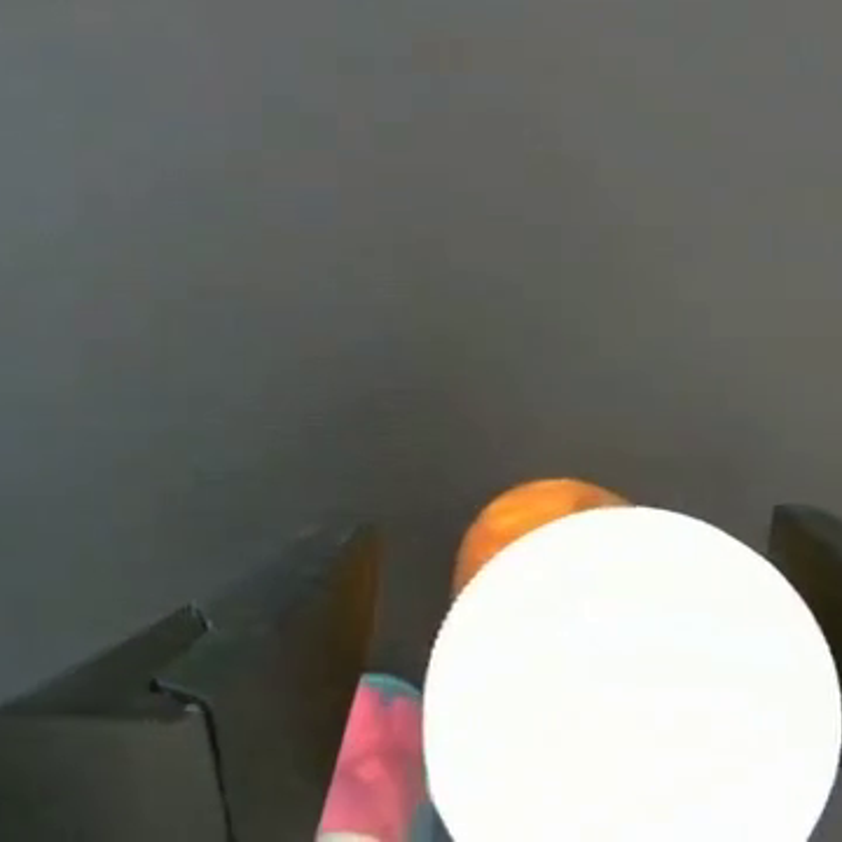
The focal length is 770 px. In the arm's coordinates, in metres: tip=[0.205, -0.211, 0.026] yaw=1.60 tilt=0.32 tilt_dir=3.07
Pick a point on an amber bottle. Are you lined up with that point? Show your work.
Amber bottle: at (632, 674)
Going straight down, the gripper lands at: (592, 546)
Offset right in the picture ≈ 0.001 m
Offset up in the picture ≈ -0.008 m
Picture right, in the arm's axes = (cos(yaw), sin(yaw)) = (cos(1.60), sin(1.60)) = (-0.029, 1.000)
Picture up, in the arm's axes = (-sin(yaw), cos(yaw)) = (-1.000, -0.029)
Move = offset right · picture right + offset up · picture up = 0.001 · (-0.029, 1.000) + (-0.008) · (-1.000, -0.029) = (0.008, 0.001) m
Goal = tip + move = (0.205, -0.211) + (0.008, 0.001) = (0.213, -0.210) m
Distance to move = √(0.008² + 0.001²) = 0.008 m
Lined up (within 0.02 m)? 0.008 < 0.02, so yes
